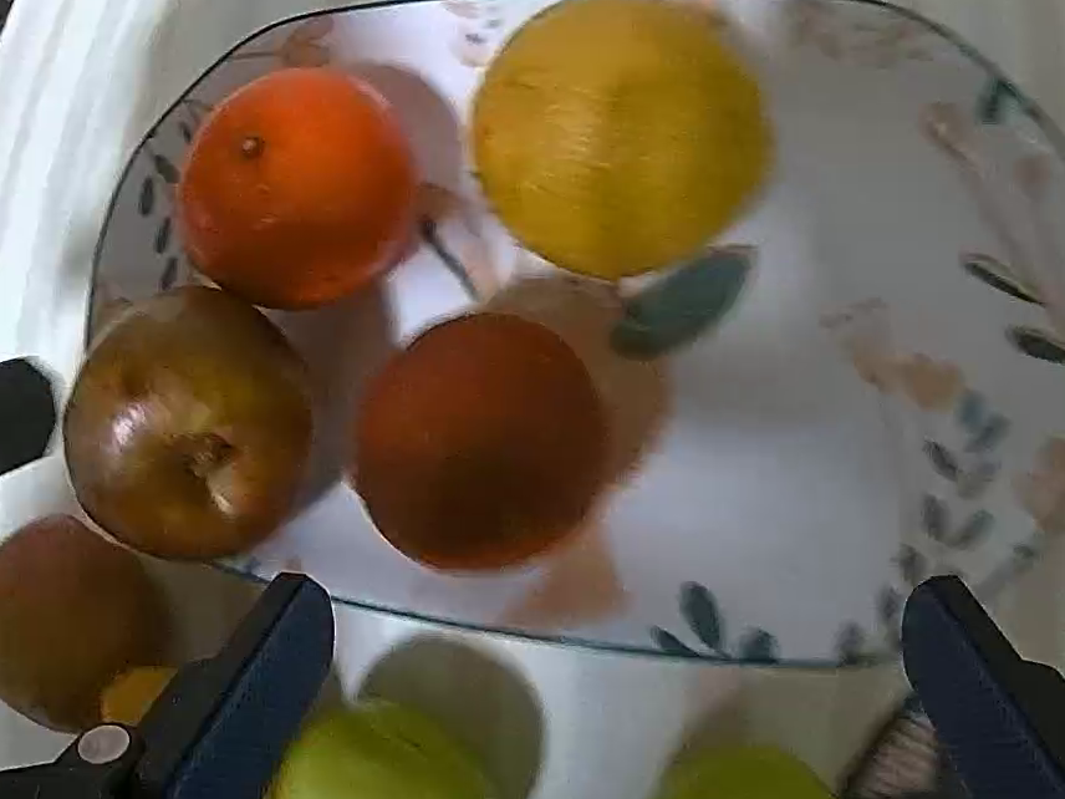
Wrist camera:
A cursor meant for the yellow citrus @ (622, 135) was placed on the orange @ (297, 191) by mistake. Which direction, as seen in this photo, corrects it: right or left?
right
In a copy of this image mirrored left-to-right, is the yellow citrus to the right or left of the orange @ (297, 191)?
left
